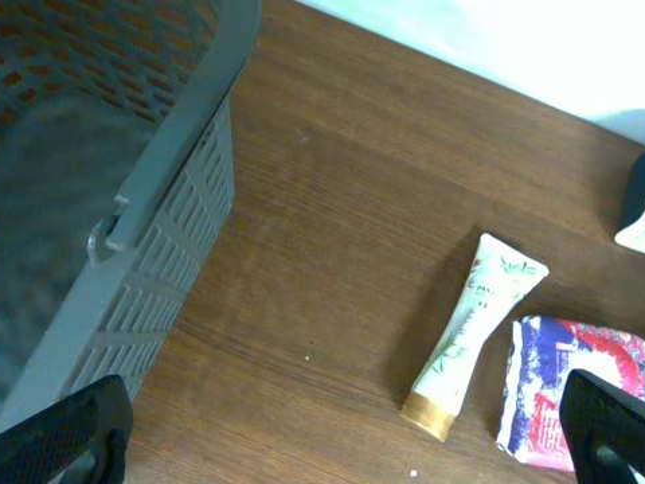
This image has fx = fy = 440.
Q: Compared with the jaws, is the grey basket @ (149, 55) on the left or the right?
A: Left
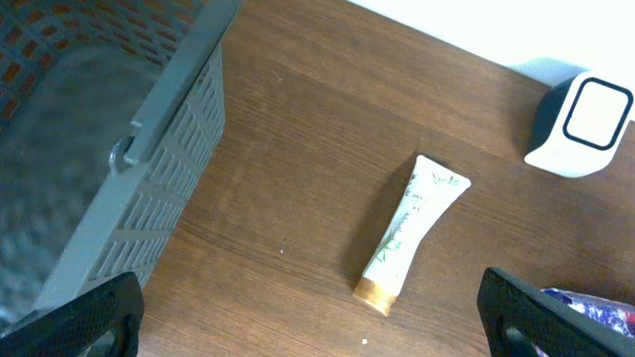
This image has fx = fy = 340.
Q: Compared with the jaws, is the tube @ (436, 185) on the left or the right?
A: Right
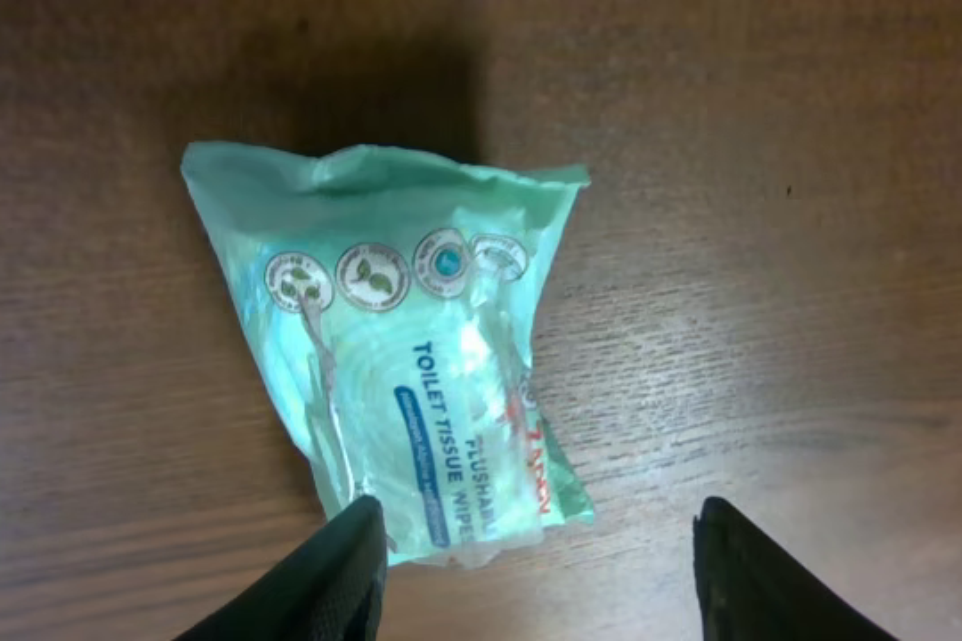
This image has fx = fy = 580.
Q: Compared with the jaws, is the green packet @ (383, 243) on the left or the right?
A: Left
